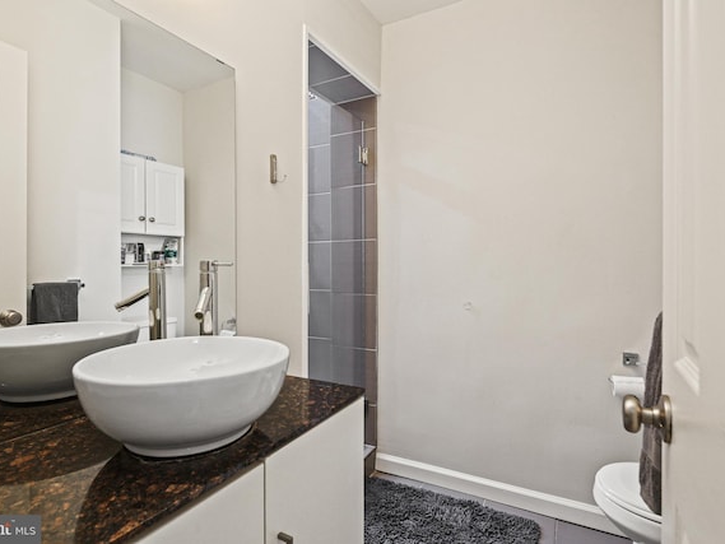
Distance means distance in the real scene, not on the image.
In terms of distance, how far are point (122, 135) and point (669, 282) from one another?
1273 millimetres

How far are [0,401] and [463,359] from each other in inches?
72.4

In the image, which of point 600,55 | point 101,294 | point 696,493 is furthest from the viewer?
point 600,55

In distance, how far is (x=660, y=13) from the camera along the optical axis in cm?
177

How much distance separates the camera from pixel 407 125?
2.33 m

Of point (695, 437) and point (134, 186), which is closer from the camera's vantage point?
point (695, 437)

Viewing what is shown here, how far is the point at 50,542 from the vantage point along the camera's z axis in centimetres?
52

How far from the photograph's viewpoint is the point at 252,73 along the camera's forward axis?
1.54m

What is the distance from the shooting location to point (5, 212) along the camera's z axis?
2.84 feet

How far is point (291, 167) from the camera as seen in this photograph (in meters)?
1.73

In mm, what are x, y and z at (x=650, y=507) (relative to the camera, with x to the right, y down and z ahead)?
(868, 711, 1258)

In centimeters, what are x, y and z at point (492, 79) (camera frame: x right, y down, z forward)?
(66, -97, 210)

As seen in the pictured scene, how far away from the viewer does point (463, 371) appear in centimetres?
218

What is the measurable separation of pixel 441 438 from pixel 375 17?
2.34m

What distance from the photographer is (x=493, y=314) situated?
211cm

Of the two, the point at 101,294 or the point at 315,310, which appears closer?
the point at 101,294

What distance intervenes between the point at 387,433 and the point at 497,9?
2323 millimetres

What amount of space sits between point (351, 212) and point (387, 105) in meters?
0.64

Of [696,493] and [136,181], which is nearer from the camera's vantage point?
[696,493]

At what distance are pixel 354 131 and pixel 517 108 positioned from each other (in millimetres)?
900

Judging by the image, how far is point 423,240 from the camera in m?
2.28

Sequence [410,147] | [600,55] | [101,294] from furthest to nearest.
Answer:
[410,147] → [600,55] → [101,294]

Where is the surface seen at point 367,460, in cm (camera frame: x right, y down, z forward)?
(3, 104, 230)
